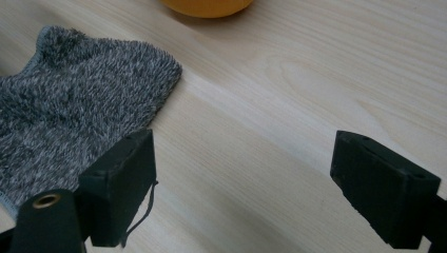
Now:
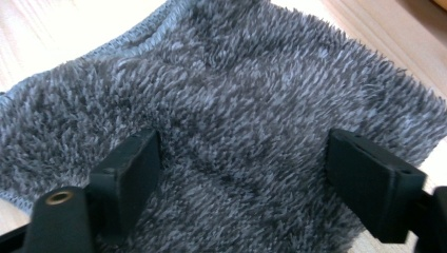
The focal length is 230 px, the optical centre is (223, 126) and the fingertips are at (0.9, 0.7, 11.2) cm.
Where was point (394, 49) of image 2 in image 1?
[170, 39]
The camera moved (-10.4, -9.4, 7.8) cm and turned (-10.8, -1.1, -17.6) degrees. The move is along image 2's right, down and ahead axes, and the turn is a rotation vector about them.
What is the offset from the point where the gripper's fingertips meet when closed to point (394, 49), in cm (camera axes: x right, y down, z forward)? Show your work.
Same point in image 1: (170, 39)
Lens distortion: small
With the camera's turn undone = (170, 39) rotated by (10.8, 1.1, 17.6) degrees = (208, -27)
Disparity in x = 208 - 394 = -186 px
Pixels from centre = 208 - 223 = -15 px
Depth = (focal length * move right - pixels from centre * move ahead) / disparity = (230 * (-10.4) - (-15) * 7.8) / (-186) = (-2392 - (-117)) / (-186) = -2275 / (-186) = 12.2 cm
Right of the camera = (x - centre x) * depth / focal length = (394 - 223) * 12.2 / 230 = 9.1 cm
Down from the camera = (y - centre y) * depth / focal length = (49 - 126) * 12.2 / 230 = -4.1 cm
From the fingertips = (right, down, depth) - fingertips = (9.1, -4.1, 12.2) - (0.9, 0.7, 11.2) = (8.2, -4.8, 1.0) cm
Between the fingers? no
